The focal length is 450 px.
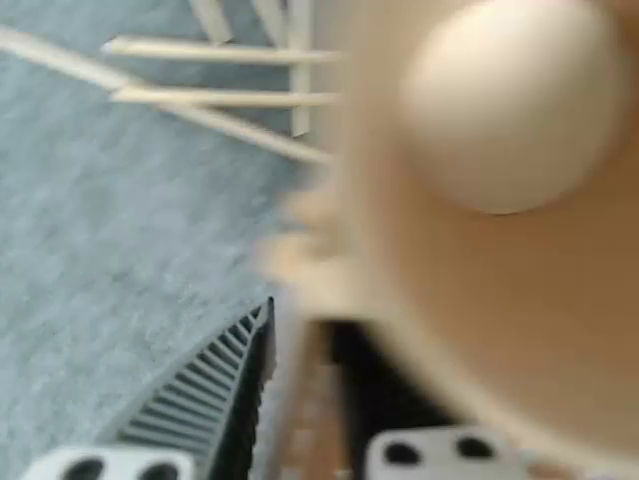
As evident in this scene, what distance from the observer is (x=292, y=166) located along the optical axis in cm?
21.9

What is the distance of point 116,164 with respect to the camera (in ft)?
0.770

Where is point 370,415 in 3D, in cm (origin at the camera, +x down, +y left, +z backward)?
(3.3, -1.0, -8.6)

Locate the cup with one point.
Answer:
(509, 290)

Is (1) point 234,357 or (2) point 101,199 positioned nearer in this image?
(1) point 234,357

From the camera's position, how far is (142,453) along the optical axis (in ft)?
0.237

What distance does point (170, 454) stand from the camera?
0.072 metres

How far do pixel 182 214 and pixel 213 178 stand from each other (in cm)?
2.6

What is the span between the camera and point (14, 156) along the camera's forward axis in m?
0.245

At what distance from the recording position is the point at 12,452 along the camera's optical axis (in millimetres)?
268

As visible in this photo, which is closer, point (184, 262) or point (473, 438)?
point (473, 438)

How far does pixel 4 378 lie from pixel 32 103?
0.157 m

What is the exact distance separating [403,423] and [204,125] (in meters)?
0.182

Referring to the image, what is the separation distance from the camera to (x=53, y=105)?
9.33 inches

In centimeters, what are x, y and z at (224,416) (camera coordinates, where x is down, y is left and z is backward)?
(3.3, 1.8, -8.5)

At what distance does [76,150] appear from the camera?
23.7 cm

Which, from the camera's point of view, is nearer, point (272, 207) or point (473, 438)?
point (473, 438)

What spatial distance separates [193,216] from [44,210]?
85 mm
